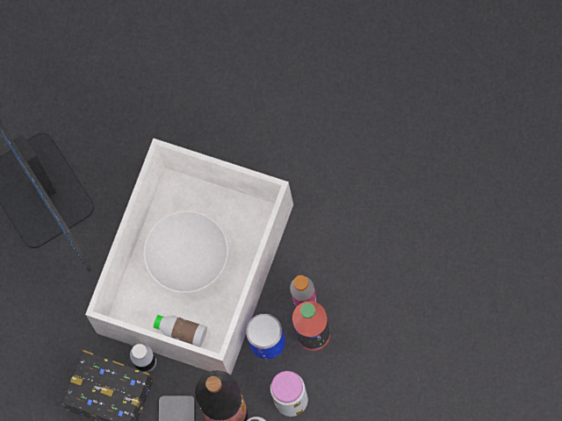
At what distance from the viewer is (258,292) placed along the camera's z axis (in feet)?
17.199

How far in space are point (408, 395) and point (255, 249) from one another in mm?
454

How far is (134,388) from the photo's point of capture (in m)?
5.157

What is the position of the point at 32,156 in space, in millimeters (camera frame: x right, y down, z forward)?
(-508, -110, 5097)

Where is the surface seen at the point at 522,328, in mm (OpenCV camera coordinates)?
(505, 247, 5218)

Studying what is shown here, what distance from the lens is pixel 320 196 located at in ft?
17.473

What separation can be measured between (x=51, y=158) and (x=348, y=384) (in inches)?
32.01

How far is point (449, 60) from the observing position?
5391mm

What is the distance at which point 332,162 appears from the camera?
534.5 cm

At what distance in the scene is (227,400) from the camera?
4.957 m

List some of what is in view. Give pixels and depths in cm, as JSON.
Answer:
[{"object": "can", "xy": [265, 336], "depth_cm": 513.6}]

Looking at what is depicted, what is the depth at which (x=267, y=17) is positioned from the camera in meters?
5.446

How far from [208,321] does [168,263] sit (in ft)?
0.503

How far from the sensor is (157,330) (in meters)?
5.265

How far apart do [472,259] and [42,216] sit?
925 millimetres
